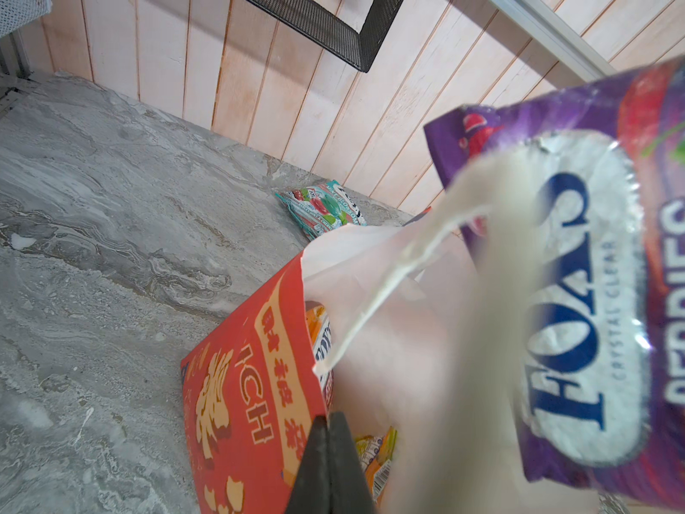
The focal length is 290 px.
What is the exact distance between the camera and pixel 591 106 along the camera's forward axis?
84mm

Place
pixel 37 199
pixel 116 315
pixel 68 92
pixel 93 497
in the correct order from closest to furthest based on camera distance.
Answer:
pixel 93 497 < pixel 116 315 < pixel 37 199 < pixel 68 92

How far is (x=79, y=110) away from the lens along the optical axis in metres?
0.427

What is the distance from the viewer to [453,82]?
1.666ft

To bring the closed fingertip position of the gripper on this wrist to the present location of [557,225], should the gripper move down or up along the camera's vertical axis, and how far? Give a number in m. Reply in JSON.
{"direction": "up", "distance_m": 0.062}

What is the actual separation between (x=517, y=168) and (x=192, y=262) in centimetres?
39.7

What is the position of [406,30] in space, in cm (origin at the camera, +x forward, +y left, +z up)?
(45.0, -9.5, 31.9)

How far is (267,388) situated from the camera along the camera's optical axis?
117 mm

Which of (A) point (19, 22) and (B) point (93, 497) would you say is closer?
(B) point (93, 497)

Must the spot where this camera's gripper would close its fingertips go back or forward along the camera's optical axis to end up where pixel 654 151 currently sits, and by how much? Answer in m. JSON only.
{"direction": "back", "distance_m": 0.018}

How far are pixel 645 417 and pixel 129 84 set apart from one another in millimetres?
666

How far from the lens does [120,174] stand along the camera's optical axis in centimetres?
40.4

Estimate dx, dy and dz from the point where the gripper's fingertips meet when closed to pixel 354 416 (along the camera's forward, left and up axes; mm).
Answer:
(112, -13, -54)

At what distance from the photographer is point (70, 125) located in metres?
0.408

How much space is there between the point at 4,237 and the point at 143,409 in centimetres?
23.9

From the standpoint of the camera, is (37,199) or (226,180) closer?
(37,199)

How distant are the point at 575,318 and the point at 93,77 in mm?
676

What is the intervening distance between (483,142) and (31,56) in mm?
679

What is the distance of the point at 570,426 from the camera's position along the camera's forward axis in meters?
0.090

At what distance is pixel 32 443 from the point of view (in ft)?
0.764

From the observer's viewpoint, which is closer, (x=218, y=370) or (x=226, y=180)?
(x=218, y=370)

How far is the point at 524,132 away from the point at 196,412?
0.793 ft

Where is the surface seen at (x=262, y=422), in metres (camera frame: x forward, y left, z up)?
(0.121, 0.035, -0.067)

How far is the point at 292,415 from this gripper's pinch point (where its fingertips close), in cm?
1.8

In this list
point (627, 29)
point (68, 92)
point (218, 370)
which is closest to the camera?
point (218, 370)

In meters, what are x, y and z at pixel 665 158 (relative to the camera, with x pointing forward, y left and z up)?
(0.073, -0.077, 0.022)

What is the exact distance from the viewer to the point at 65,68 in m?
0.450
